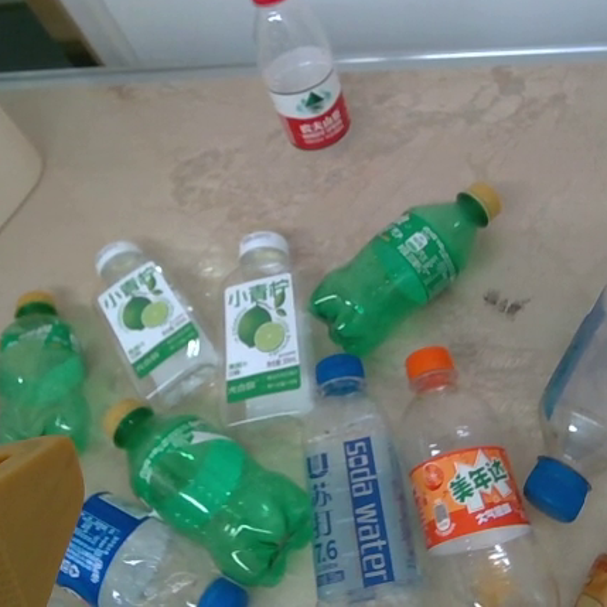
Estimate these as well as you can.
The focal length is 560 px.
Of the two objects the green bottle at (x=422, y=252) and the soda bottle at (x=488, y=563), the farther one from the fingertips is the green bottle.
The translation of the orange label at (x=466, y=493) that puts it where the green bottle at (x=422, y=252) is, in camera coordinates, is 1.2 cm to the left, 12.6 cm up and 9.2 cm forward.
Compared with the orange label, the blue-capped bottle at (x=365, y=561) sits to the left in the photo.
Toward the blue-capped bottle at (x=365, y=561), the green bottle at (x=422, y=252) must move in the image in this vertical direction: down.
